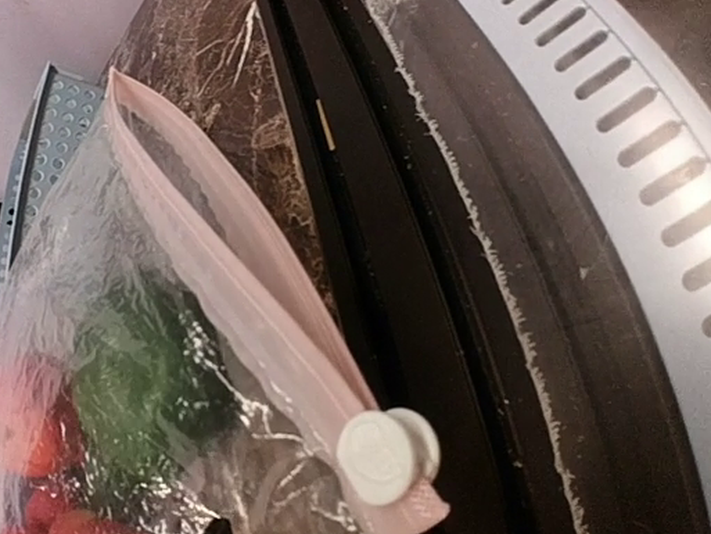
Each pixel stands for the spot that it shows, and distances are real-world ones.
[request] How much distance lies between the spot at pixel (420,150) and the spot at pixel (331,172), point to point?
[reply] approximately 4.2 cm
[request] What's the length of the vector from the spot at pixel (703,149) to the spot at pixel (269,50)?
[reply] approximately 20.0 cm
[request] Estimate the distance between the camera and the spot at pixel (331,172).
[reply] approximately 17.5 cm
[request] How far does the camera sit from the spot at pixel (395,242)?
[reply] approximately 14.7 cm
[request] distance from camera to the spot at pixel (420,150)?
[reply] approximately 14.5 cm
[request] Find the distance between the spot at pixel (534,214) and the spot at pixel (413,204).
[reply] approximately 4.1 cm
